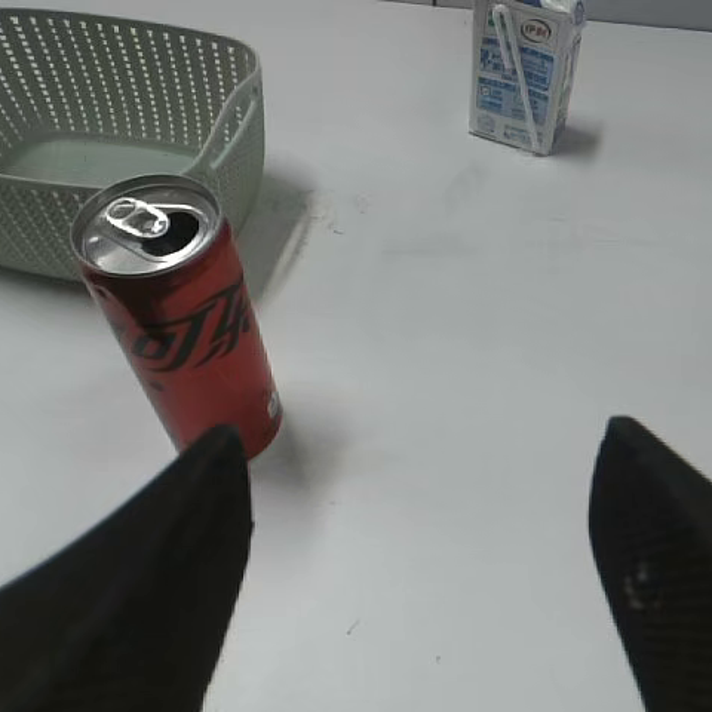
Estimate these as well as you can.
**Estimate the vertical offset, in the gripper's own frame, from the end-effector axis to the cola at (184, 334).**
4.6 cm down

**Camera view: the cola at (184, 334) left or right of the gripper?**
left

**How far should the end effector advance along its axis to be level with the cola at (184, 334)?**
15.9 cm

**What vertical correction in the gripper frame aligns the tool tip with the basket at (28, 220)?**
3.5 cm down

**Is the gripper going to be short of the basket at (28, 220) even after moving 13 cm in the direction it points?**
yes

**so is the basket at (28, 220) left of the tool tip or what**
yes

